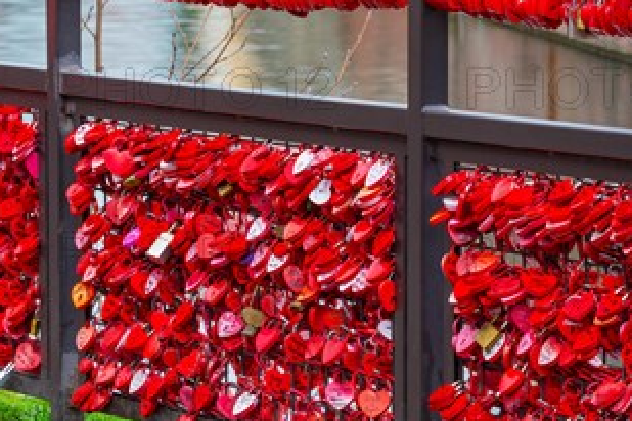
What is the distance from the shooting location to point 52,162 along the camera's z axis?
36.7 ft

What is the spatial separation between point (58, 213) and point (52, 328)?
0.99 ft

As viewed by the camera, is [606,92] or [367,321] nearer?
[367,321]

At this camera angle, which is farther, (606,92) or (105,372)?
(606,92)

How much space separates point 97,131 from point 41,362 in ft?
2.40

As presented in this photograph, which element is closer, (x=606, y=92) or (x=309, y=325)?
(x=309, y=325)

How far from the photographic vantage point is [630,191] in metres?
9.01

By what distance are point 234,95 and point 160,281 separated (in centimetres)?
61

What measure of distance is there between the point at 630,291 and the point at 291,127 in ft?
4.61

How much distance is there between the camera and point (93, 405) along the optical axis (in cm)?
1110

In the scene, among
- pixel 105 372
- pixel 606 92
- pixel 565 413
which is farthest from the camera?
pixel 606 92

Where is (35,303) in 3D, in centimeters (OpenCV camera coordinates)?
(-72, 24, 1141)

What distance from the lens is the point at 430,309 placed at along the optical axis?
9.67 meters

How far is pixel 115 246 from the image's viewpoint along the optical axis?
10923 mm

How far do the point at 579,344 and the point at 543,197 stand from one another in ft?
1.12

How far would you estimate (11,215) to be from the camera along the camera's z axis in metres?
11.4

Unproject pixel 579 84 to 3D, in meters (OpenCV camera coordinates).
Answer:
(1.73, -0.82, 29.10)

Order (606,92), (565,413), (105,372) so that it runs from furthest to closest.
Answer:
(606,92) > (105,372) > (565,413)

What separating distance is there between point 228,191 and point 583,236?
148cm

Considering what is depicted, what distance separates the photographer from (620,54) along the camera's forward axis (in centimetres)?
3156

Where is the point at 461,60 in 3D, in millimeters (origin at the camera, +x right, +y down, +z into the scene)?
(1008, -1044, 30824)

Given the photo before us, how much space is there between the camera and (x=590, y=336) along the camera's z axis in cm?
909

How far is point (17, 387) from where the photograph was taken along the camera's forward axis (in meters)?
11.5
